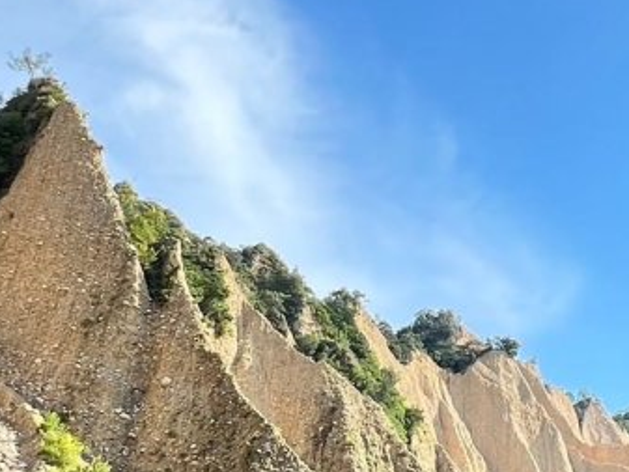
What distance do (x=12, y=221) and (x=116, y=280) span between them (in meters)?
3.71

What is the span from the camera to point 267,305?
5518cm

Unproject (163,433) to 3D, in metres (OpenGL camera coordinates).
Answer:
(-3.63, -4.94, -24.62)

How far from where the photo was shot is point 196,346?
25762 mm

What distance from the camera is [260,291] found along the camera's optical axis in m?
57.8

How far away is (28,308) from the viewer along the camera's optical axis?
2680cm

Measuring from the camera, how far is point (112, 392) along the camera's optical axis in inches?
993

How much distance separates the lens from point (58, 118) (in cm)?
3002

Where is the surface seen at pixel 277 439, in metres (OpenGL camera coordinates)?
(-0.83, -5.15, -24.49)

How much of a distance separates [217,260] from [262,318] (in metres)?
4.53

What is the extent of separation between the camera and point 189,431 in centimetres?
2447

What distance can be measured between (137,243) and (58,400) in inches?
273

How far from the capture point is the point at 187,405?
81.6 ft

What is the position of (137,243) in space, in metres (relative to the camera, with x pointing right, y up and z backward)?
(-5.31, -0.24, -30.85)

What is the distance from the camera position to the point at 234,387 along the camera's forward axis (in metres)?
25.0

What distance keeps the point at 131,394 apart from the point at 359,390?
90.6 ft
